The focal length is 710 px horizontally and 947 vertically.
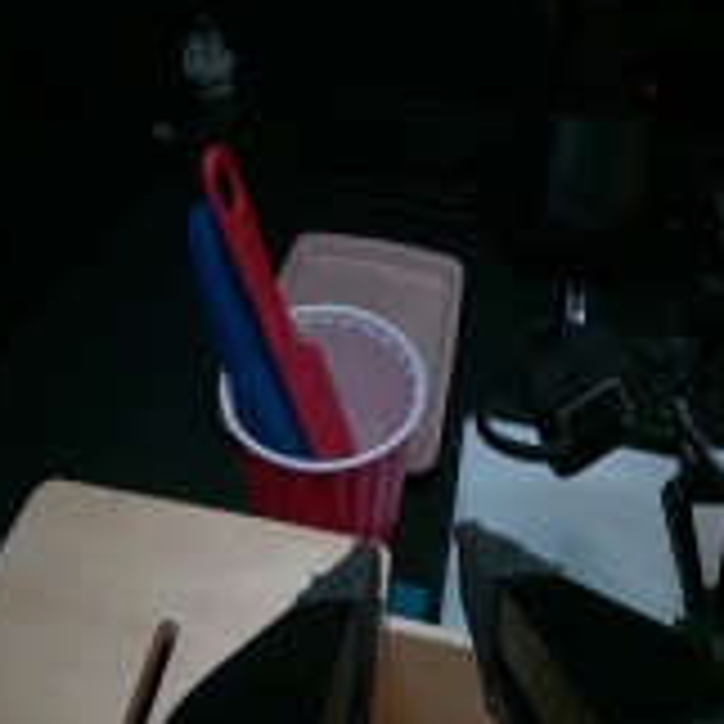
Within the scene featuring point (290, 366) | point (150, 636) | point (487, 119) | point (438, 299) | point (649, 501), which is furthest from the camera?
point (487, 119)

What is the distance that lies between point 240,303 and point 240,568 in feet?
0.326

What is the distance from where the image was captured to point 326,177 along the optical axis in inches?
25.04

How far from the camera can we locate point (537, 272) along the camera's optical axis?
0.566 metres

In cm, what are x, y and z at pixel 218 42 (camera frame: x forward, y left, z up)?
(73.7, 14.3, 23.8)

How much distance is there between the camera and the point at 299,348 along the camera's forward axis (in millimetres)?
335

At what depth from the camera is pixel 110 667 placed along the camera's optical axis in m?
0.218

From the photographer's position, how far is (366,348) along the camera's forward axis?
351 millimetres

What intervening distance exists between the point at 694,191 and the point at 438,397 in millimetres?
355

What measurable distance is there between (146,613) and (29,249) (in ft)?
1.207

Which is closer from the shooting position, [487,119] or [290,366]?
[290,366]

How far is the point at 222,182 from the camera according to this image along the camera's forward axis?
12.45 inches

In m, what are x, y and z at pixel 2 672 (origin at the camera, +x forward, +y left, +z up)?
(0.218, 0.111, -0.072)

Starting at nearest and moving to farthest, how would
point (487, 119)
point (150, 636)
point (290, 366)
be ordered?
point (150, 636)
point (290, 366)
point (487, 119)

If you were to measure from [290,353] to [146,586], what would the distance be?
0.115 meters

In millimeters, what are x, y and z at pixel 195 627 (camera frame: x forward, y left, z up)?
(227, 54, -65)

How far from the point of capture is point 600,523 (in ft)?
1.312

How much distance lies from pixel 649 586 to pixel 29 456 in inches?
14.14

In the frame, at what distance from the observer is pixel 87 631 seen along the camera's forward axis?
0.226 metres

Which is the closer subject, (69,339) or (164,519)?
(164,519)

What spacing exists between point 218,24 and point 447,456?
472 mm

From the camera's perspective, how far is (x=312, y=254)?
1.843 ft

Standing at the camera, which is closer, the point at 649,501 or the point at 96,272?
the point at 649,501
